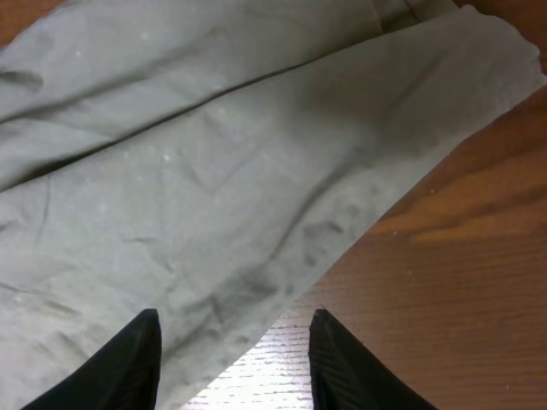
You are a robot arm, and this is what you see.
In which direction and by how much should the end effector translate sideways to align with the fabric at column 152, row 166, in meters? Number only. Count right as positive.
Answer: -0.052
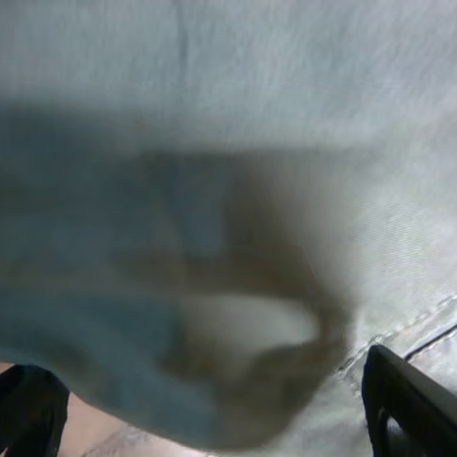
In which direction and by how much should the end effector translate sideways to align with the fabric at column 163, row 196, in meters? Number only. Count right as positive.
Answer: -0.010
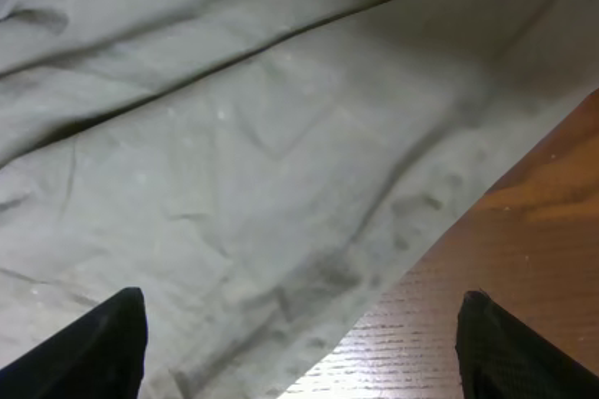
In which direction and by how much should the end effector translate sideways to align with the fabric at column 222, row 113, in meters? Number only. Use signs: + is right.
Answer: -0.040
